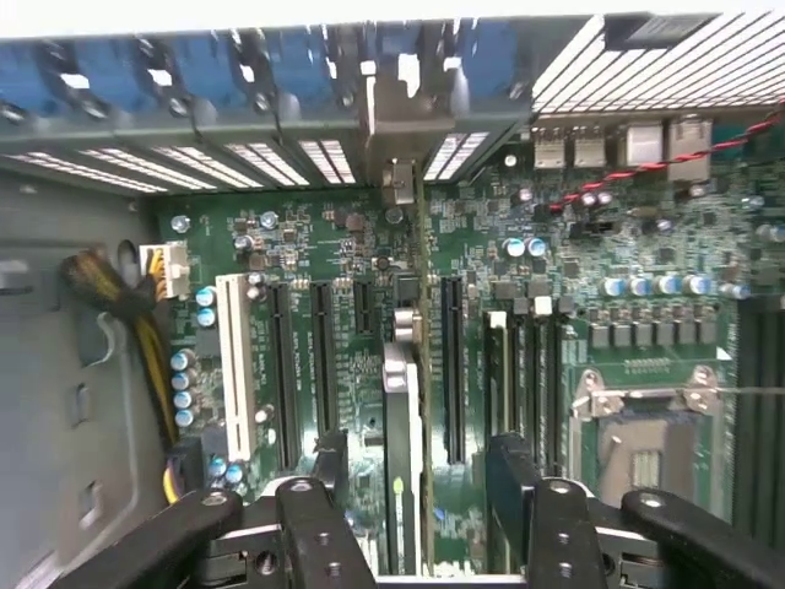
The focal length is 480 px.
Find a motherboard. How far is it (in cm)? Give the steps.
Location: (570, 322)
Edges: (173, 387), (736, 335)
Size in pixels = √((736 − 173)² + (387 − 335)²) = 565 px
Actual size ≈ 27.2 cm
Depth = focal length × actual size ÷ size in pixels = 480 × 27.2 ÷ 565 = 23.1 cm
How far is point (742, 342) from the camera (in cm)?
23.3
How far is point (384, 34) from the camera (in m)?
0.102
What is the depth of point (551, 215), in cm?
22.3
